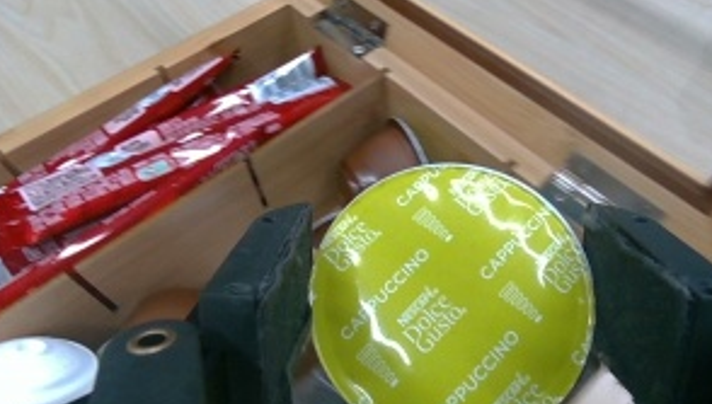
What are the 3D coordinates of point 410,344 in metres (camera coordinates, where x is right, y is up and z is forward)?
(0.008, -0.022, 0.080)

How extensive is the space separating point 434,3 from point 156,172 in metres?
0.25

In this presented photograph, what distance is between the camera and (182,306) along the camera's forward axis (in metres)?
0.20

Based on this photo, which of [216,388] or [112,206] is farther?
[112,206]

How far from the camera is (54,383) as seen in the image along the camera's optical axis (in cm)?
16.1

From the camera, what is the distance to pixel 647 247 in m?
0.07

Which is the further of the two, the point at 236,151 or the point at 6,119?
the point at 6,119

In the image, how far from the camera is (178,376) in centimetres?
5.8

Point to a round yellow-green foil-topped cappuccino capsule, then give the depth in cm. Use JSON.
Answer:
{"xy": [451, 301], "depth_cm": 8.1}

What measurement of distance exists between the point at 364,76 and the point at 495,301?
0.17 m

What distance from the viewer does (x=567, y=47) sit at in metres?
0.33

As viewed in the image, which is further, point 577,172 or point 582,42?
point 582,42

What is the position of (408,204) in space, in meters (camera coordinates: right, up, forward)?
(0.009, 0.000, 0.089)

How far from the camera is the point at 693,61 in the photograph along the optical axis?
1.037 ft

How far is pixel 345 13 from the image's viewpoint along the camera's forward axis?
246 mm

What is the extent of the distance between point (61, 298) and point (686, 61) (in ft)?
1.17

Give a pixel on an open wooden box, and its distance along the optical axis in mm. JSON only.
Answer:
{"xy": [253, 30], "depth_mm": 250}

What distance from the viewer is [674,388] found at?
0.212ft

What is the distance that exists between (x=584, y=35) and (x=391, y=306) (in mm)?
320
